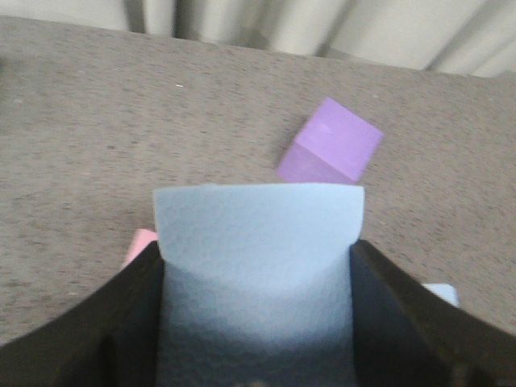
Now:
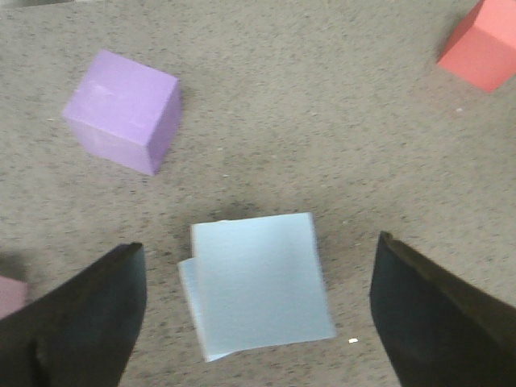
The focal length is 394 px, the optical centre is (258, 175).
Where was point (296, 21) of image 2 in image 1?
[447, 109]
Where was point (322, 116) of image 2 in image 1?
[465, 194]
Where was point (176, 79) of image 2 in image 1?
[382, 134]
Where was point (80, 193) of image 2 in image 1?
hidden
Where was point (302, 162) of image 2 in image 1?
[448, 230]
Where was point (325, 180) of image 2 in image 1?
[466, 251]
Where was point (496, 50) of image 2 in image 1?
out of view
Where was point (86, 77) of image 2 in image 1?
[314, 115]
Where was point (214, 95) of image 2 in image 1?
[378, 153]
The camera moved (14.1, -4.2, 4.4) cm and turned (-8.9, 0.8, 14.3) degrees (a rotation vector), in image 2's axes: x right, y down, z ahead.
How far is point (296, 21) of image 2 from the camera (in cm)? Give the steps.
Same point in image 1: (447, 109)
Lens distortion: small
With the camera's turn undone = (447, 109) rotated by (8.9, -0.8, -14.3) degrees = (418, -2)
Parallax in x = 418 - 296 = 122 px
Pixels from centre = 418 - 258 = 160 px
Depth = (focal length · move right - pixels from centre · move ahead) / parallax = (394 · 14.1 - 160 · 4.4) / 122 = (5555.4 - 704) / 122 = 4851.4 / 122 = 39.8 cm
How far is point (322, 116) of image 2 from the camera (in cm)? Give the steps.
Same point in image 1: (465, 194)
Lens distortion: small
With the camera's turn undone = (465, 194) rotated by (8.9, -0.8, -14.3) degrees = (452, 82)
Parallax in x = 452 - 322 = 130 px
Pixels from centre = 452 - 258 = 194 px
Depth = (focal length · move right - pixels from centre · move ahead) / parallax = (394 · 14.1 - 194 · 4.4) / 130 = (5555.4 - 853.6) / 130 = 4701.8 / 130 = 36.2 cm
